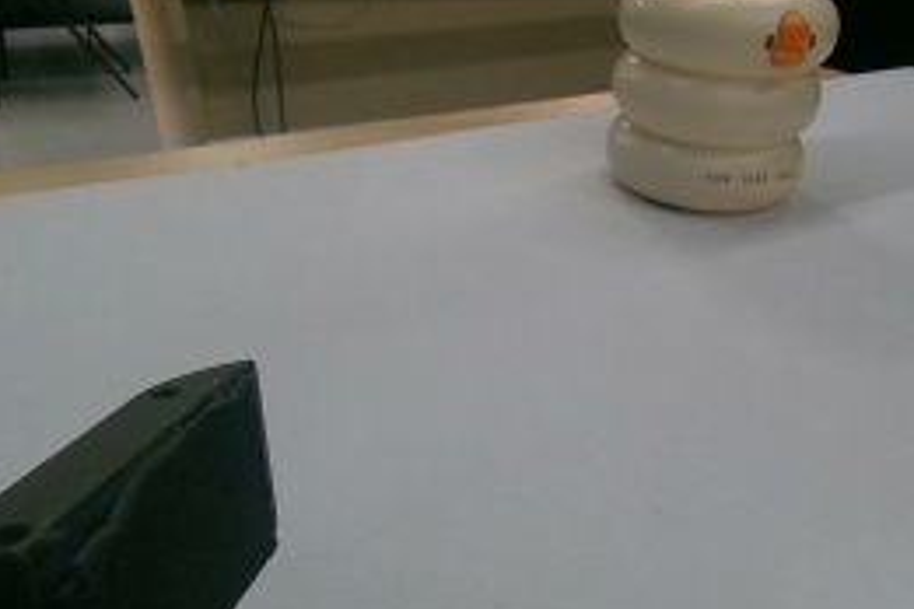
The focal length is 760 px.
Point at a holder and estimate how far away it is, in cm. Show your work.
Location: (723, 92)
Edge pixels: (614, 76), (814, 111)
Span in the image = √((814 - 614)² + (111 - 76)²) = 203 px
Physical span ≈ 9.7 cm
Distance = focal length × physical span / span in the image = 760 × 9.7 / 203 = 36.3 cm
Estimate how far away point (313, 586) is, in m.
0.18
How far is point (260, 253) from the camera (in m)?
0.32
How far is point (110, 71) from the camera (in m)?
2.77
